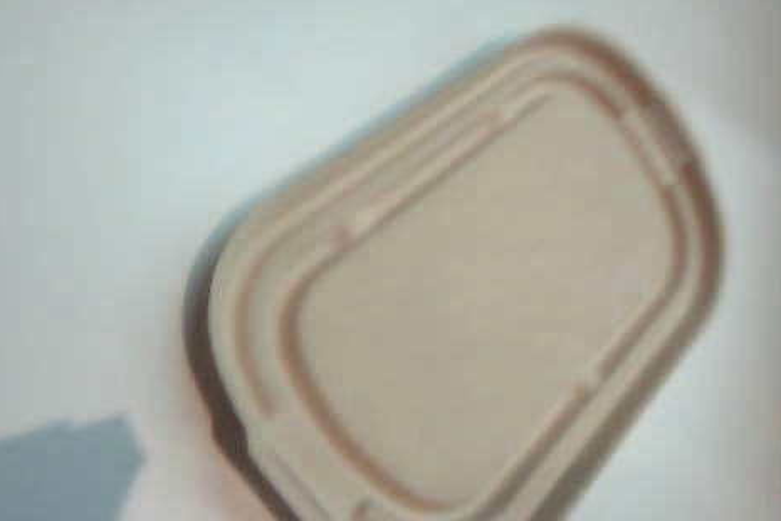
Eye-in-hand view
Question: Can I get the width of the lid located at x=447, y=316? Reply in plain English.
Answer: Measured across, the lid located at x=447, y=316 comes to 12.4cm.

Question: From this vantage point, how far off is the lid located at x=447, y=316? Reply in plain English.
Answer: The camera is separated from the lid located at x=447, y=316 by 23.0cm.

